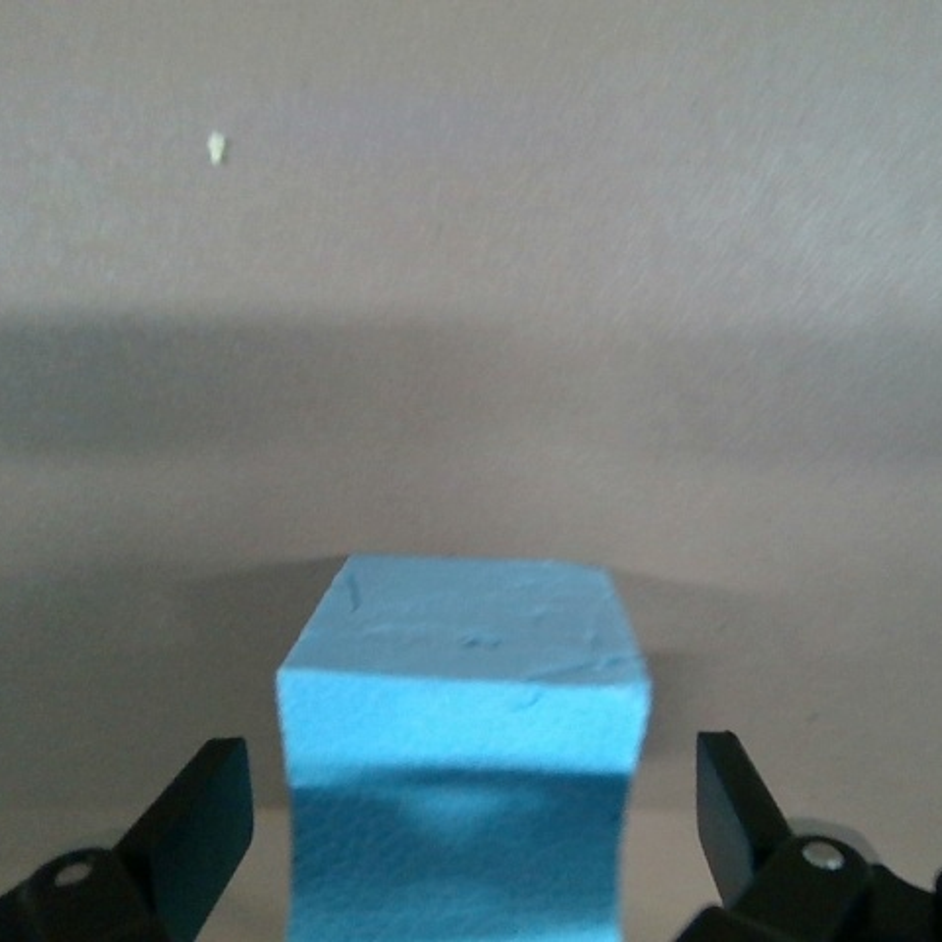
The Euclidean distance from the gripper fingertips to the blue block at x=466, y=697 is 4.6 cm.
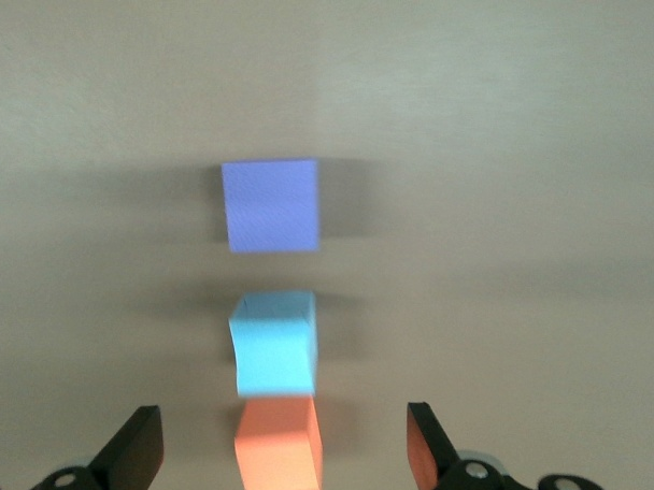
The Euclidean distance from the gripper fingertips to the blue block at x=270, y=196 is 15.5 cm.
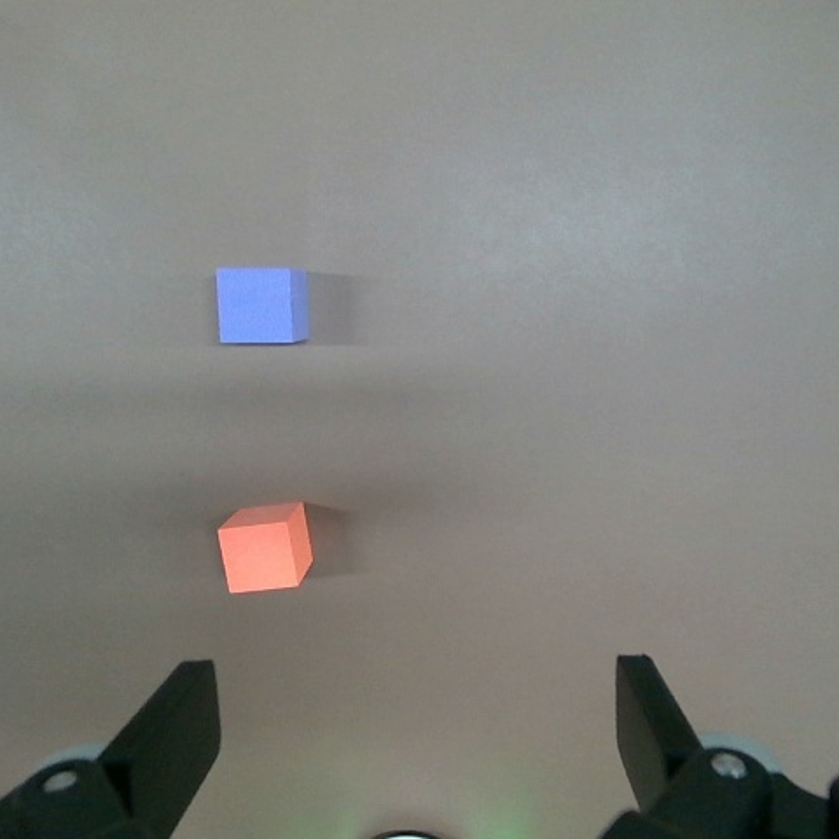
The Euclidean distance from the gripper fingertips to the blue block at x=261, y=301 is 44.3 cm.
